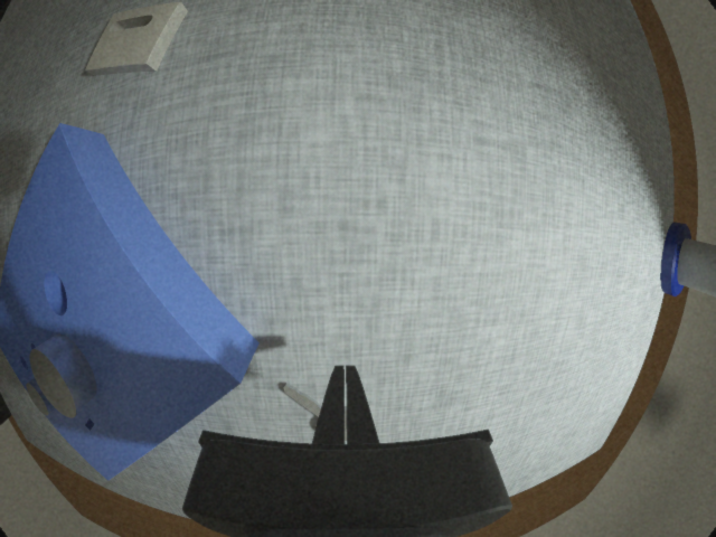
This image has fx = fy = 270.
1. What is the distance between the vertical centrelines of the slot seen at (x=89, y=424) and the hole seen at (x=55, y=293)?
9.6 centimetres
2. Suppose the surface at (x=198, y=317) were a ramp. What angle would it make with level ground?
90 degrees
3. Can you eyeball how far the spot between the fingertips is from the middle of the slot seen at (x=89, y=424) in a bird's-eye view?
18.6 centimetres
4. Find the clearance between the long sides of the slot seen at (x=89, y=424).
0.5 centimetres
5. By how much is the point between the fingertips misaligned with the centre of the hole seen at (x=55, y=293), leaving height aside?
16.3 centimetres
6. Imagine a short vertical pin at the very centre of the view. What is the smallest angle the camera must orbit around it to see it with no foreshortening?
76 degrees
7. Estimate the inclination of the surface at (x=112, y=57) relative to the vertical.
90 degrees
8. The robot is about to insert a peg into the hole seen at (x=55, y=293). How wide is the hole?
2.5 centimetres
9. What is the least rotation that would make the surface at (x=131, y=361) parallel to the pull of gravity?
90 degrees
